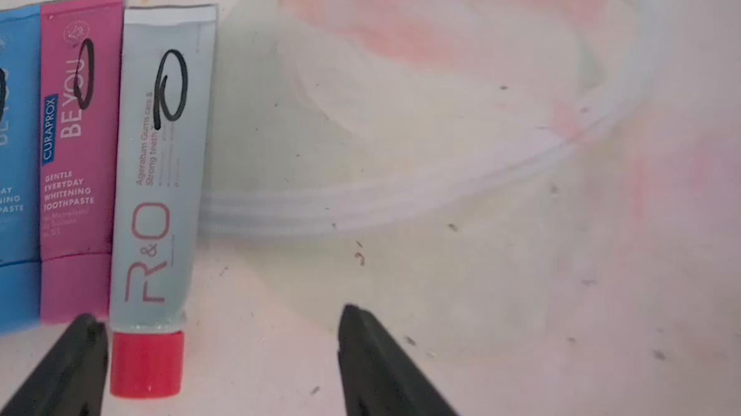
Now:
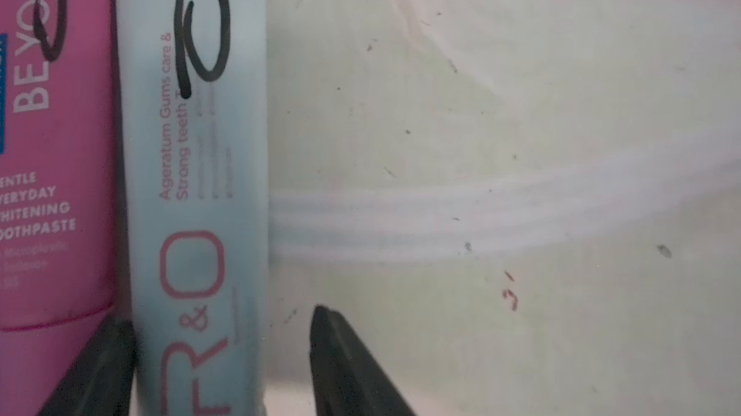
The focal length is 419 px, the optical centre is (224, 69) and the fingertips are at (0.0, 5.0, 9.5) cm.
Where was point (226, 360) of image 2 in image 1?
[165, 274]
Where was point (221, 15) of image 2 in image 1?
[182, 83]
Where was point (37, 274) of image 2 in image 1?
[70, 227]
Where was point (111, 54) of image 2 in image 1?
[116, 104]
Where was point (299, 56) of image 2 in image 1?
[233, 109]
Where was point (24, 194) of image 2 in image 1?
[65, 183]
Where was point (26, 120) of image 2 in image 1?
[67, 142]
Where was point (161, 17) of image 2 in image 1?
[147, 83]
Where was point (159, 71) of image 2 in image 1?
[143, 114]
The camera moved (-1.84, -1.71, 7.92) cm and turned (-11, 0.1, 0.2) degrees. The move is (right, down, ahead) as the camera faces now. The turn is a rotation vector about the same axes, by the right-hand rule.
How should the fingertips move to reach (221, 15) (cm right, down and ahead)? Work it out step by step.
Same point in image 1: (182, 83)
Lens distortion: small
Corrected for the turn = (182, 83) rotated by (11, -0.1, -0.2) degrees = (181, 2)
Shift in x = 181 - 221 = -40 px
Pixels from centre = 181 - 224 = -43 px
Depth = (focal length * move right - pixels from centre * move ahead) / shift = (419 * (-1.84) - (-43) * 7.92) / (-40) = (-770.96 - (-340.56)) / (-40) = -430.4 / (-40) = 10.8 cm
Right of the camera = (x - centre x) * depth / focal length = (221 - 224) * 10.8 / 419 = -0.1 cm
Down from the camera = (y - centre y) * depth / focal length = (15 - 69) * 10.8 / 419 = -1.4 cm
Offset = (right, down, depth) - fingertips = (-0.1, -1.4, 10.8) - (0.0, 5.0, 9.5) = (-0.1, -6.4, 1.3) cm
If I closed now, would that point be between the fingertips? no
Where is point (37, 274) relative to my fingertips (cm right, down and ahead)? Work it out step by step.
Same point in image 1: (70, 227)
Lens distortion: small
Corrected for the turn = (70, 227) rotated by (11, -0.1, -0.2) degrees = (77, 141)
Shift in y = 141 - 274 = -133 px
Pixels from centre = 141 - 69 = 72 px
Depth = (focal length * move down - pixels from centre * move ahead) / shift = (419 * (-1.71) - 72 * 7.92) / (-133) = (-716.49 - 570.24) / (-133) = -1286.73 / (-133) = 9.7 cm
Right of the camera ≈ -4.3 cm
Down from the camera ≈ 4.4 cm
Offset = (right, down, depth) - fingertips = (-4.3, 4.4, 9.7) - (0.0, 5.0, 9.5) = (-4.3, -0.6, 0.2) cm
If I closed now, would that point be between the fingertips? maybe
